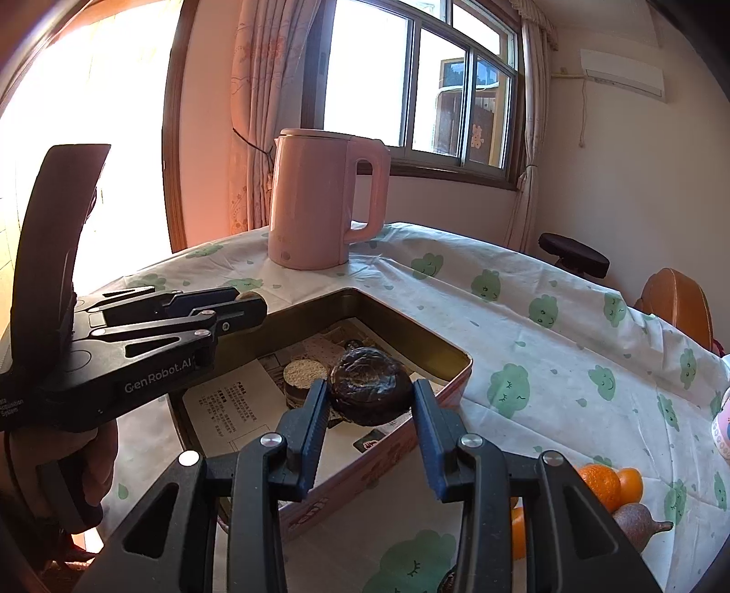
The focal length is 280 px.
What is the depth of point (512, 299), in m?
0.357
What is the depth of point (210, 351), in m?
0.106
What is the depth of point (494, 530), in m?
0.042
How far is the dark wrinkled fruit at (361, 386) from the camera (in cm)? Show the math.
Actual span ≈ 3.3 cm
Edge pixels: (330, 386), (412, 386)
Span in the image = 412 - 330 = 82 px
Depth = focal length × actual span / span in the image = 280 × 3.3 / 82 = 11.3 cm
